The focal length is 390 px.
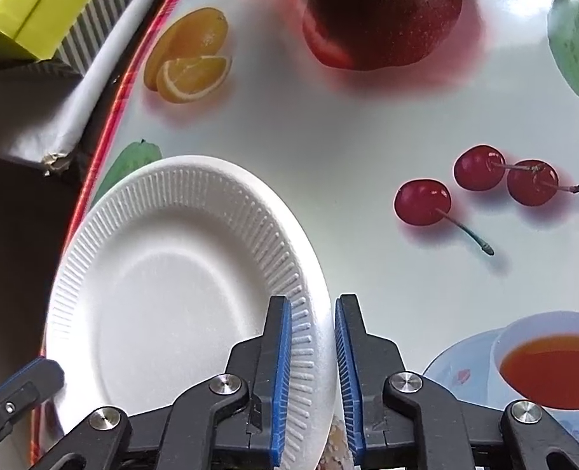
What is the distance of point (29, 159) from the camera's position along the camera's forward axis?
0.296 meters

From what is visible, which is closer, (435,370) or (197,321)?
(435,370)

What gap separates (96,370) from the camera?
183 millimetres

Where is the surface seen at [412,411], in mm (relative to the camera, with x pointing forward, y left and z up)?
(72, -25, -37)

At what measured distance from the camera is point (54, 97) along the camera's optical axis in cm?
30.3

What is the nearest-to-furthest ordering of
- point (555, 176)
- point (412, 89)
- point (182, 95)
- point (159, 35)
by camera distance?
point (555, 176), point (412, 89), point (182, 95), point (159, 35)

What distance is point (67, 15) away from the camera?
0.914 feet

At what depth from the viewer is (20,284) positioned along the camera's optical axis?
35.70 inches

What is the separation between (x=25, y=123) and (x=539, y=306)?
0.436m

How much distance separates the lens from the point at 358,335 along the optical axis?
3.94 inches

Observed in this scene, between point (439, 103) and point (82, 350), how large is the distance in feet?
0.704

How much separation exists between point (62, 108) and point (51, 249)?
2.789 ft

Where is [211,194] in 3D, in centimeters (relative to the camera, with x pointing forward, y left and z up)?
(16.0, 3.2, 1.7)

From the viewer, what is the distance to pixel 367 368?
3.41 inches

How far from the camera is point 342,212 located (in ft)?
0.492

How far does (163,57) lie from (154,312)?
0.160m

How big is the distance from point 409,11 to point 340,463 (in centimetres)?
19.8

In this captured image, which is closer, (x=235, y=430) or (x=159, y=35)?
(x=235, y=430)

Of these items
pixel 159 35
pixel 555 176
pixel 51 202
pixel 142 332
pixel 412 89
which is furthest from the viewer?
pixel 51 202

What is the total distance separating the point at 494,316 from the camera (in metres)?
0.117

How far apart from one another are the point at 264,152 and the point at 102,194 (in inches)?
4.40

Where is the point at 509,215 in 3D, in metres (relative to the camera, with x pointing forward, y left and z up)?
(0.122, -0.077, 0.006)

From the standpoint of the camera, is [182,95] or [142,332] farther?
[182,95]
